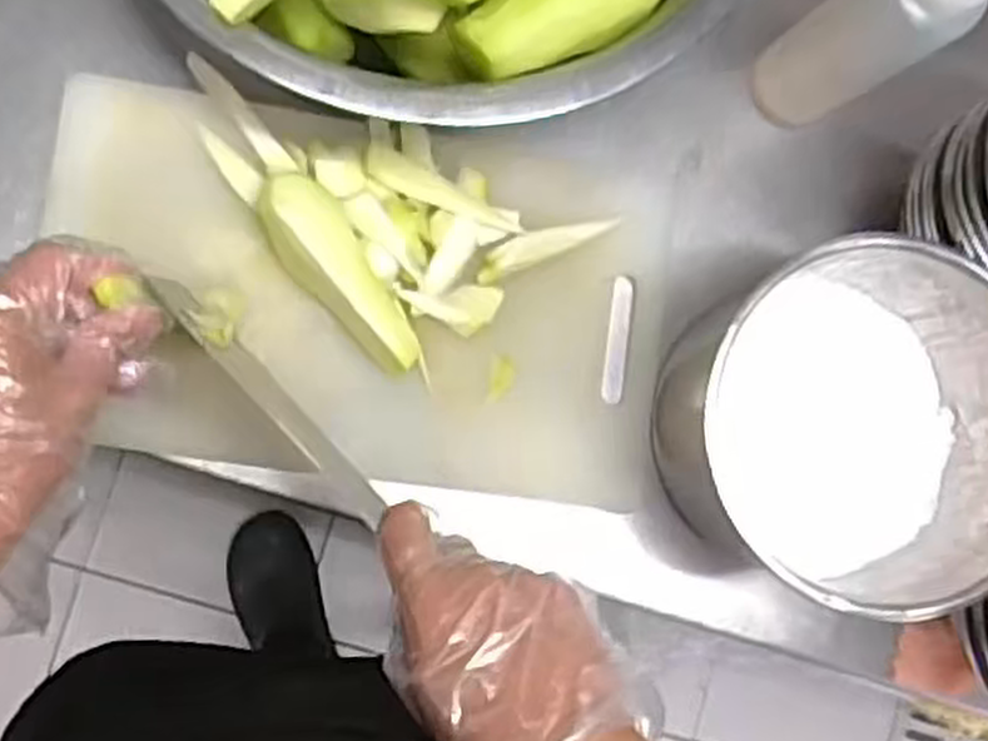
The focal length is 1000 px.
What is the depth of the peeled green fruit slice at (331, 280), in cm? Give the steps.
Edges: (274, 173), (394, 372)
Actual span ≈ 13.2 cm
Span in pixels = √((394 − 274)² + (372 − 173)²) = 232 px
Distance from the camera = focal length × actual span / span in pixels = 1000 × 13.2 / 232 = 56.9 cm
